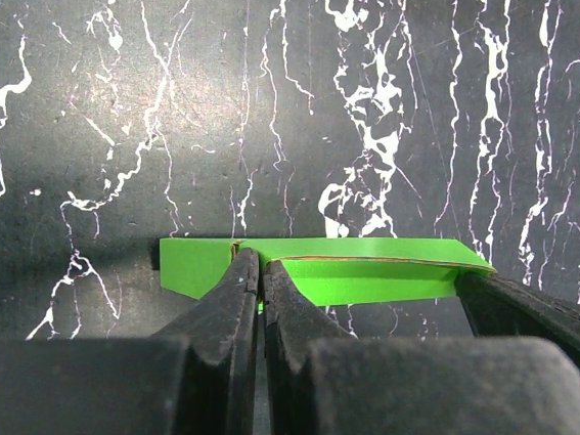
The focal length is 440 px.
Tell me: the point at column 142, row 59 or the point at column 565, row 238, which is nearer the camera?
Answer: point at column 142, row 59
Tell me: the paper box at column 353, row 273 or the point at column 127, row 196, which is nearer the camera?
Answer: paper box at column 353, row 273
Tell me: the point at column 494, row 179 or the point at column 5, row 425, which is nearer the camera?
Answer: point at column 5, row 425
